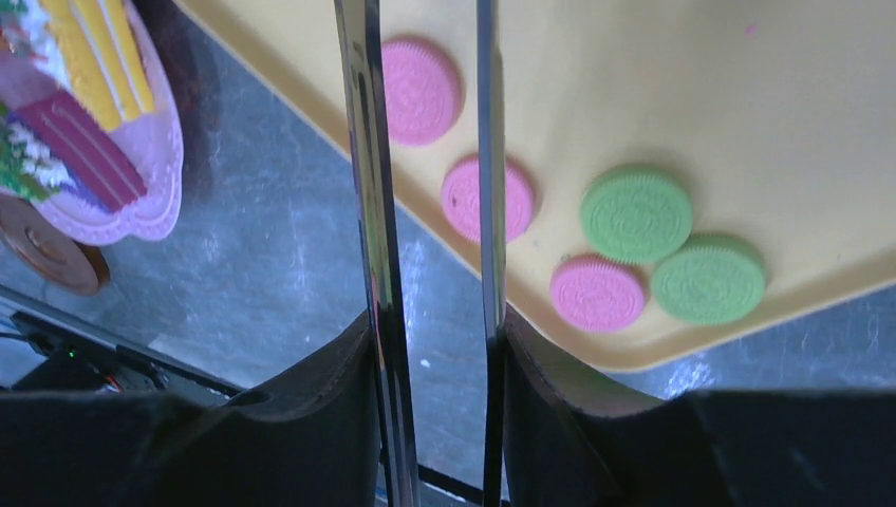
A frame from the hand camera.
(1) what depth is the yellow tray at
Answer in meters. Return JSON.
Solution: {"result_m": 0.157}
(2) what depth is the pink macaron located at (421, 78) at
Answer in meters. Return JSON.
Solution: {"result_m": 0.186}
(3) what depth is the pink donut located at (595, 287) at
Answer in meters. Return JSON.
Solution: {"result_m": 0.219}
